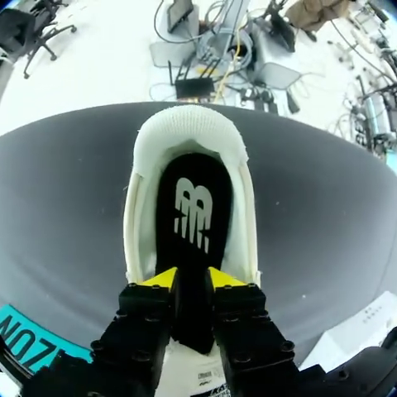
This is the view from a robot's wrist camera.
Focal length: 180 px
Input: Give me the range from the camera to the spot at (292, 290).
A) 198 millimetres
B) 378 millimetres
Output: A) 198 millimetres
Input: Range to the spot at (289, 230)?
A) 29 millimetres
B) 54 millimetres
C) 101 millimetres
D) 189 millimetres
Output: D) 189 millimetres
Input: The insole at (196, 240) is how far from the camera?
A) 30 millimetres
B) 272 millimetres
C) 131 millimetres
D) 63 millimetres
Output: C) 131 millimetres
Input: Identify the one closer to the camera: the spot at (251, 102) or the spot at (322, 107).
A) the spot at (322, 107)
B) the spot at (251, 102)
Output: B) the spot at (251, 102)
